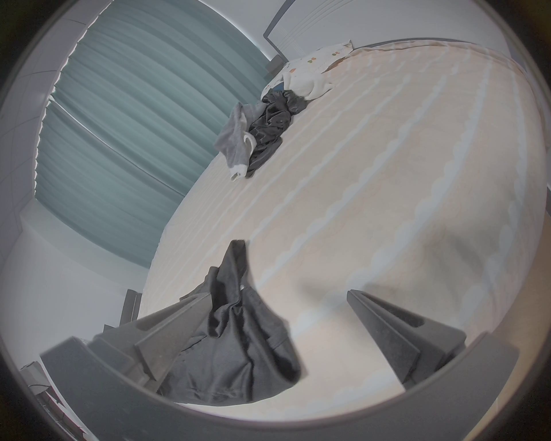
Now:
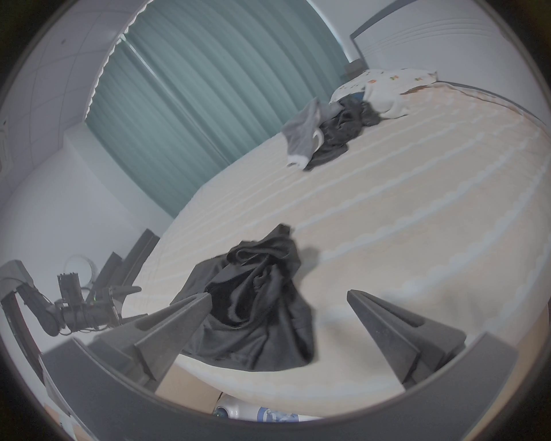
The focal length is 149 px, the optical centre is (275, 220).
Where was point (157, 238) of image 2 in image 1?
[140, 294]
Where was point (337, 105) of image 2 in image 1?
[260, 103]
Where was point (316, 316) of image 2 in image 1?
[290, 328]
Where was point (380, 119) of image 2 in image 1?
[307, 102]
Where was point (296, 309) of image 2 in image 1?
[268, 326]
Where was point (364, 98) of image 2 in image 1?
[285, 87]
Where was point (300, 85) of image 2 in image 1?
[229, 97]
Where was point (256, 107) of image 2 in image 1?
[194, 132]
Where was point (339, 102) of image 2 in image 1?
[262, 100]
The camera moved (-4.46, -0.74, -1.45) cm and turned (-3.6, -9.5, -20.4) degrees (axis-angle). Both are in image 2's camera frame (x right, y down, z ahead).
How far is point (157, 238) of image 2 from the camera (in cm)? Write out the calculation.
Same point in image 1: (140, 294)
Lens distortion: too large to triangulate
Depth by eye: about 207.4 cm
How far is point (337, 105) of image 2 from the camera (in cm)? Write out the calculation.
Same point in image 1: (260, 103)
Lens distortion: too large to triangulate
Depth by eye: about 36.2 cm
